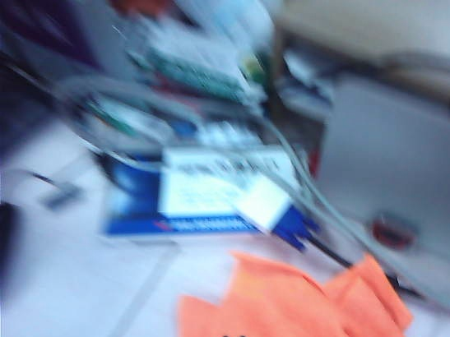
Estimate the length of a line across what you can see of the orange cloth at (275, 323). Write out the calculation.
True size ≈ 19.0 cm
Edges: (179, 323), (407, 325)
Size in pixels = √((407 - 179)² + (325 - 323)²) = 228 px
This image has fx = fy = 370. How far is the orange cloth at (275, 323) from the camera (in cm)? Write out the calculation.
Distance from the camera = focal length · true size / size in pixels = 370 · 19.0 / 228 = 30.8 cm
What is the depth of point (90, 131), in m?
0.427
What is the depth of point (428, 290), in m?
0.338
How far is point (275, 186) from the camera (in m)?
0.365
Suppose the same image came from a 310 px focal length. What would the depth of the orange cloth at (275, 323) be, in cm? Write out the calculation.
Distance from the camera = focal length · true size / size in pixels = 310 · 19.0 / 228 = 25.8 cm
